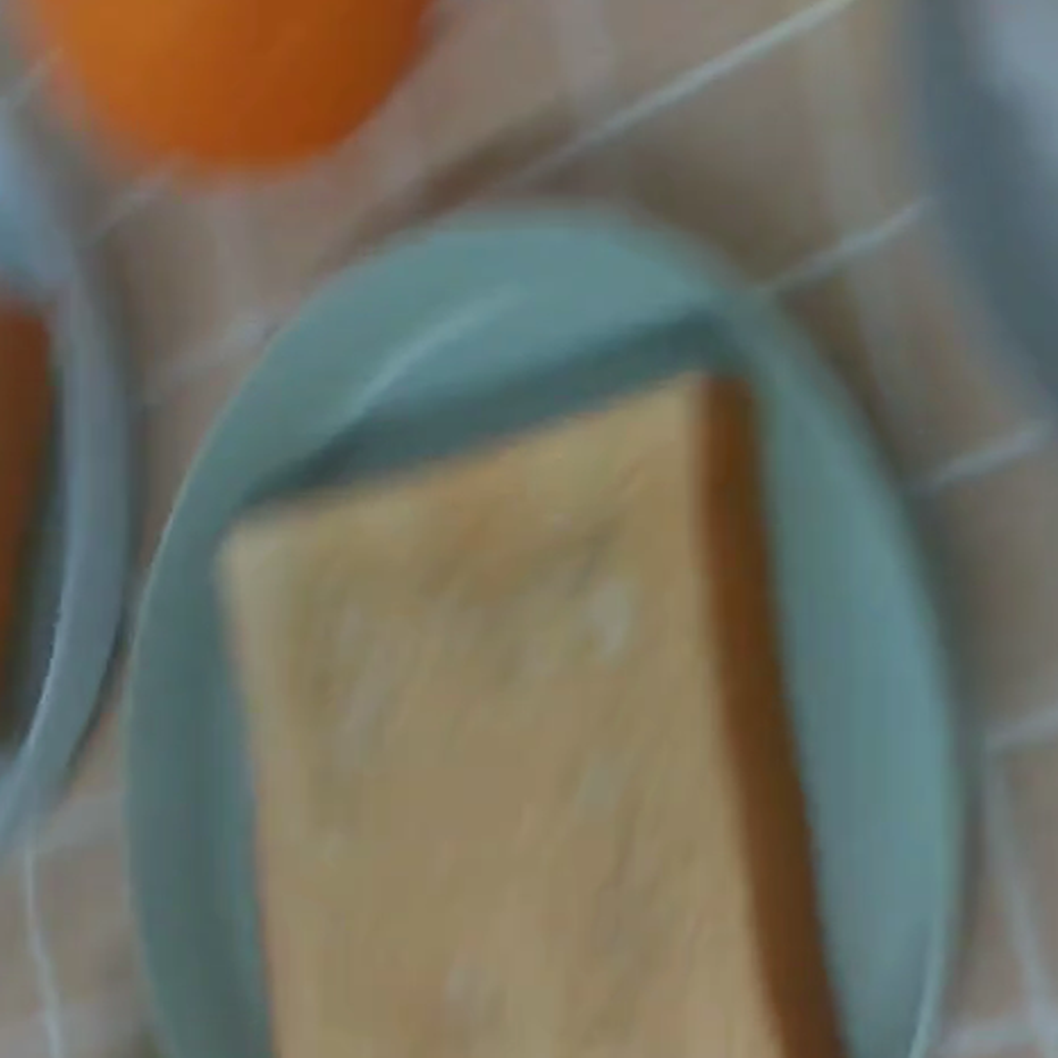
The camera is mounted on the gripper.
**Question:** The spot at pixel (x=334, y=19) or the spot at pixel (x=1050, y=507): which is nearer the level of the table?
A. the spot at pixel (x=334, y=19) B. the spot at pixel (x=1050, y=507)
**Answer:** B. the spot at pixel (x=1050, y=507)

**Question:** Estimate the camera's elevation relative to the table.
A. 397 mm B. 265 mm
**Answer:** B. 265 mm

